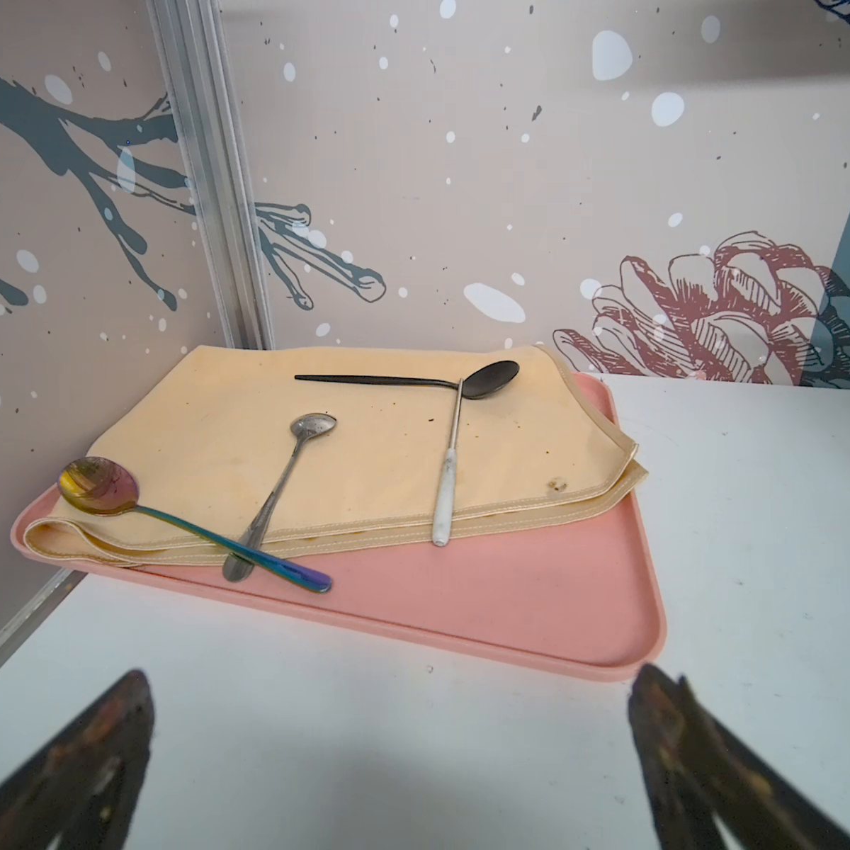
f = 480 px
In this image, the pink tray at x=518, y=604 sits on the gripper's right.
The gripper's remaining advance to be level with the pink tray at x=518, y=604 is 112 mm.
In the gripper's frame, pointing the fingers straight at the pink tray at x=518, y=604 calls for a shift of 67 mm right and 101 mm down.
